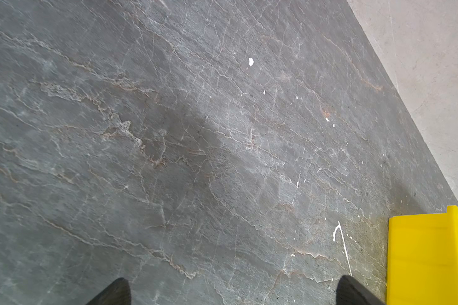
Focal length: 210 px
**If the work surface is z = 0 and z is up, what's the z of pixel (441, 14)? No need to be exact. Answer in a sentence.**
Relative to the work surface, the height of pixel (441, 14) is 10 cm.

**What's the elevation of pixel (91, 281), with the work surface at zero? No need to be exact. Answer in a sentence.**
Relative to the work surface, the height of pixel (91, 281) is 0 cm.

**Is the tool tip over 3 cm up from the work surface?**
Yep.

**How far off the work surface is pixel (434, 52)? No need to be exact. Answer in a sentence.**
Measured up from the work surface, pixel (434, 52) is at 7 cm.

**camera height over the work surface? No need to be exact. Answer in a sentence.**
The camera is 16 cm above the work surface.

